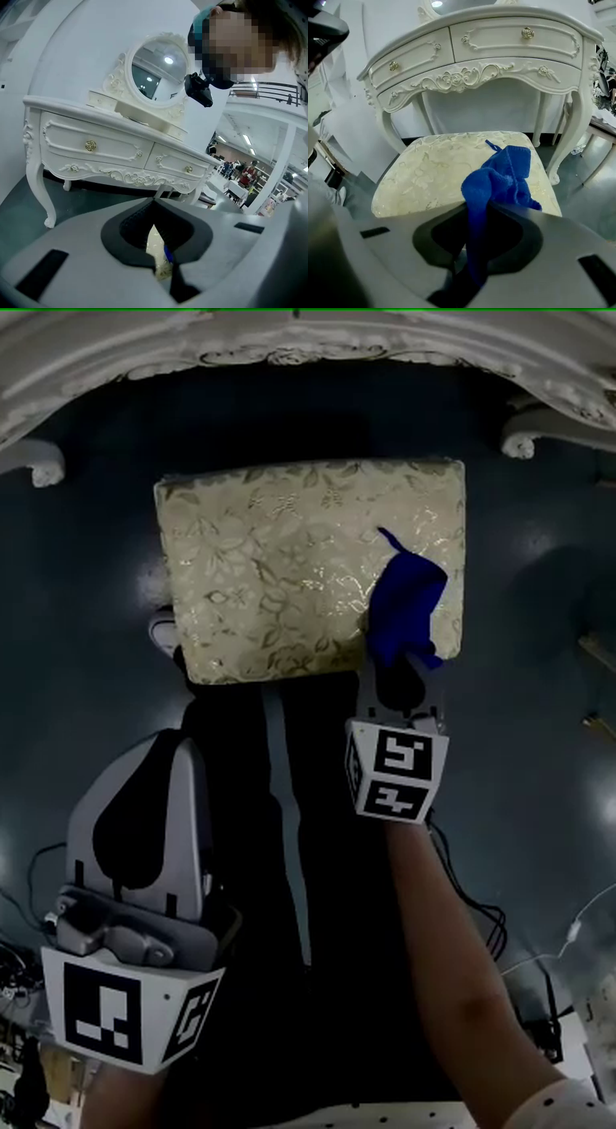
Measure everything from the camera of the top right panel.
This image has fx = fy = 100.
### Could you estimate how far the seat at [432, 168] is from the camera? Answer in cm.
17.8 cm

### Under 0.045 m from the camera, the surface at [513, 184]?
No

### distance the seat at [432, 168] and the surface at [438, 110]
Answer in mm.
750 mm

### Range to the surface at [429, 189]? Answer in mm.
146 mm

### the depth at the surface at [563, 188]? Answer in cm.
39.2 cm

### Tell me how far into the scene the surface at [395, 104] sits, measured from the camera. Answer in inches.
13.4 in

